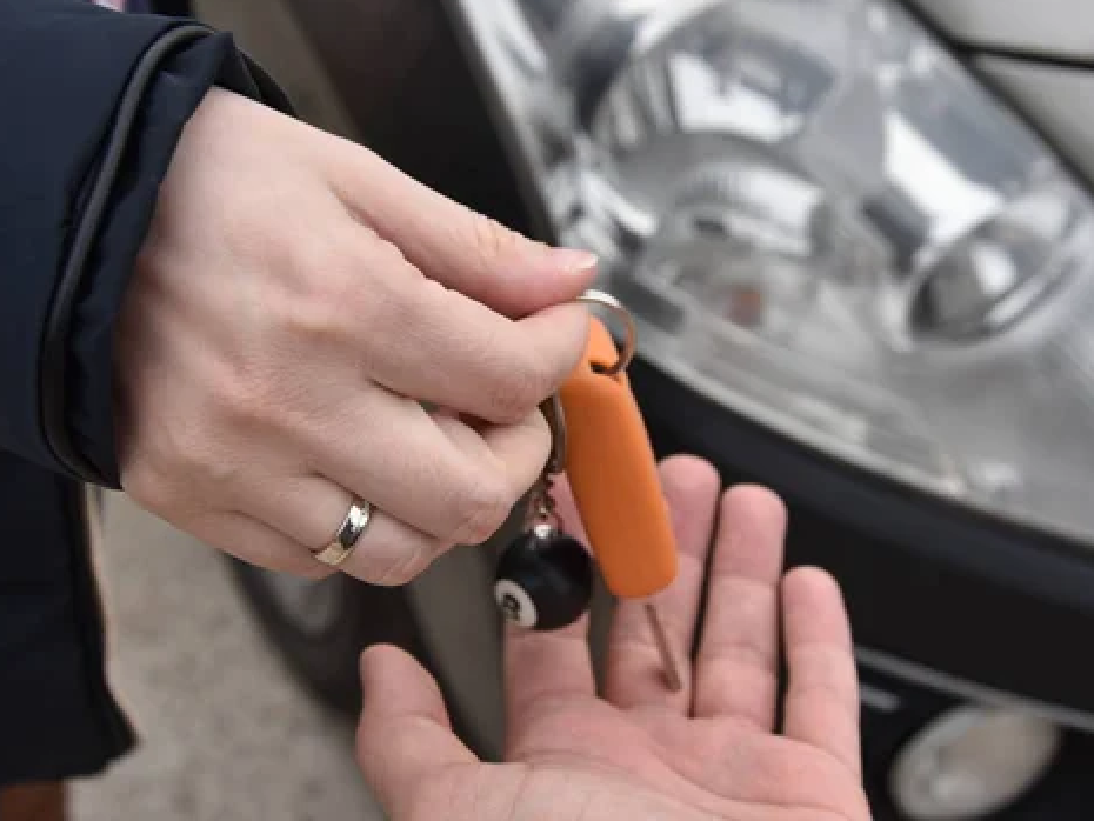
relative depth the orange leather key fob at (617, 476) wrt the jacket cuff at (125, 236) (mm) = 137
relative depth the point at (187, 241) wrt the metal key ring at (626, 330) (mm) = -117
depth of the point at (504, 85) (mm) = 641
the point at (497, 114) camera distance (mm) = 643
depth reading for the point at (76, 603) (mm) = 607
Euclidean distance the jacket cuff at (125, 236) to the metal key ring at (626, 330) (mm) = 172
